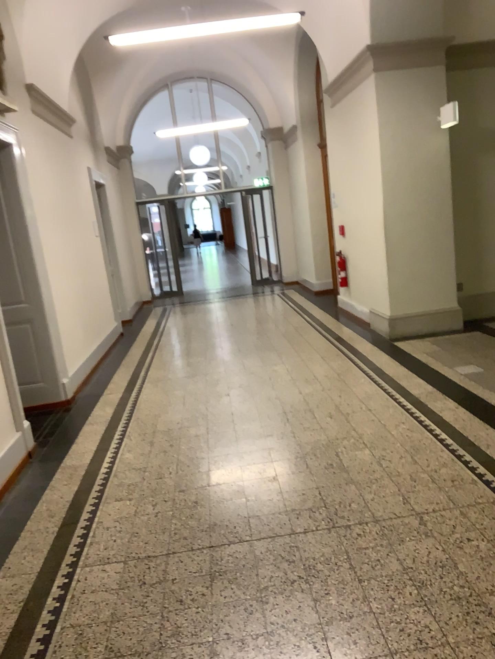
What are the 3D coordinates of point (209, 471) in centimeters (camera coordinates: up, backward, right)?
(-88, -337, -24)

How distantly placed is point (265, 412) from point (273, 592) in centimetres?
206

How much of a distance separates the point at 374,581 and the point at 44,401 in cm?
347

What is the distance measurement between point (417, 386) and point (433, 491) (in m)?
1.67

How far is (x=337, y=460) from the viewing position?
10.8 ft

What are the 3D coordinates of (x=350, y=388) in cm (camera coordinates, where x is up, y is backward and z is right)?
(-50, -452, 84)

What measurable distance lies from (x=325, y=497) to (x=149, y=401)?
2312 mm

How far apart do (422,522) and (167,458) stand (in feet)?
5.61

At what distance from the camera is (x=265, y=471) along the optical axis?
3.28m

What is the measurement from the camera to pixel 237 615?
6.98 ft

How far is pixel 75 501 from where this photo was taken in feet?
10.4

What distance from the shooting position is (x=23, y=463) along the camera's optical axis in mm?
3756

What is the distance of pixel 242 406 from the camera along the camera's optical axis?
4.41 m

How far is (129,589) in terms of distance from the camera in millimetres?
2354

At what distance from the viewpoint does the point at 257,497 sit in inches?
118

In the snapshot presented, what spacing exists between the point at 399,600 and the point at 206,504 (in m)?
1.19

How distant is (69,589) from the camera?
94.6 inches

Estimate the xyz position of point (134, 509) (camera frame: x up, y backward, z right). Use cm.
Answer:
(-100, -301, -62)
